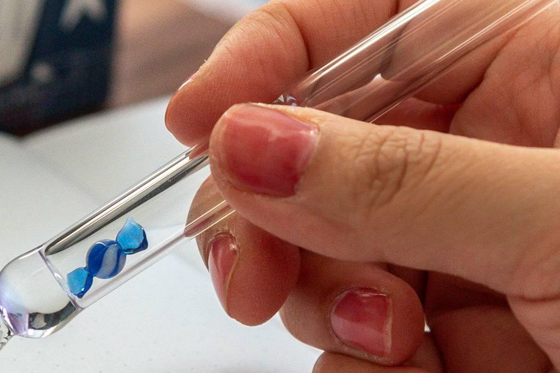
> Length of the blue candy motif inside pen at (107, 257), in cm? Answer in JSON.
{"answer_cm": 1.6}
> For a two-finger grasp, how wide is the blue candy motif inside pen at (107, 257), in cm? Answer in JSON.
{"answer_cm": 0.6}
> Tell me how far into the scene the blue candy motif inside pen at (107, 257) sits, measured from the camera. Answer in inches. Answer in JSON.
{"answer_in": 14.0}
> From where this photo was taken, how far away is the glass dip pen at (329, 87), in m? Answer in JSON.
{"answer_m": 0.367}
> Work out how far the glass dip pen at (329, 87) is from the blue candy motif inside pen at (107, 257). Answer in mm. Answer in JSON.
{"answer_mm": 48}
